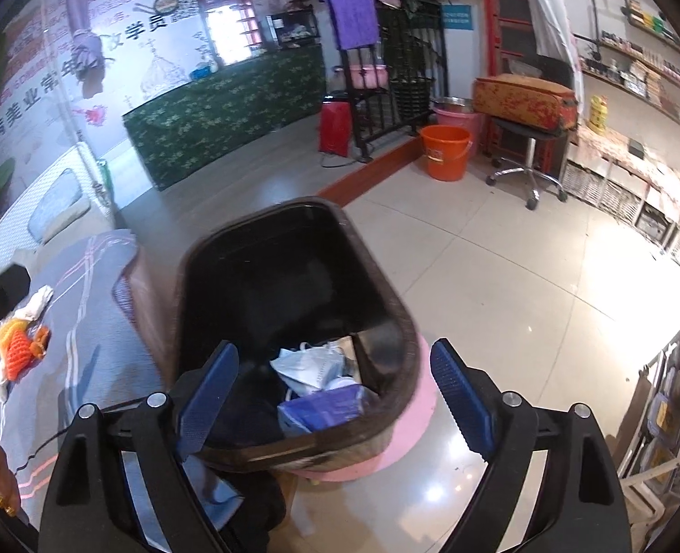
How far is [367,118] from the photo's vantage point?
49.57 inches

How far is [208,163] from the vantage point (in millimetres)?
1938

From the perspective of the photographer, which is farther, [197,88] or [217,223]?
[197,88]

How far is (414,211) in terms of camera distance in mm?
1248

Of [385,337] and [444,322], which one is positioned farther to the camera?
[444,322]

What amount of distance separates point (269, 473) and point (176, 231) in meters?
1.28

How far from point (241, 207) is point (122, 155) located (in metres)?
1.59

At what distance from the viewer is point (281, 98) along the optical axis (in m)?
2.06

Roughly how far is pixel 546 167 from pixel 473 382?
1.79 m

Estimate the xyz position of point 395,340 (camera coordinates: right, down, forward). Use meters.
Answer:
(0.041, 0.048, 0.202)

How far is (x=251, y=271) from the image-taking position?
381mm

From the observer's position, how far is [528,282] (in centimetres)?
86.0

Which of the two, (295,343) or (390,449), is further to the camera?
(295,343)

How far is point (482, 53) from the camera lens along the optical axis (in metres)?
1.20

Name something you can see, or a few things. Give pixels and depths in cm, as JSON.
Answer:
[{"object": "blue-purple packet", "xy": [321, 407], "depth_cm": 36.1}, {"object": "dark trash bin", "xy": [398, 340], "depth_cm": 19.1}, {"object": "pink stool", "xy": [407, 434], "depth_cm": 38.2}]

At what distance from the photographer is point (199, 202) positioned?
1.47 m

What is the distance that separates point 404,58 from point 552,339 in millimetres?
1898

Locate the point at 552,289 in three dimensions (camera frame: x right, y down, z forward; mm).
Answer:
(795, 53, 813)
